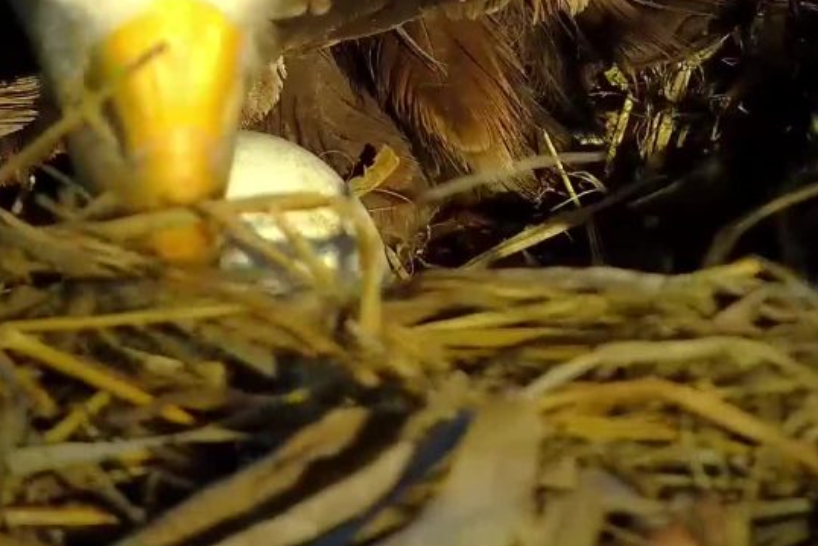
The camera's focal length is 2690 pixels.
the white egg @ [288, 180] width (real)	5 centimetres
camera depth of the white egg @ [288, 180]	77 centimetres
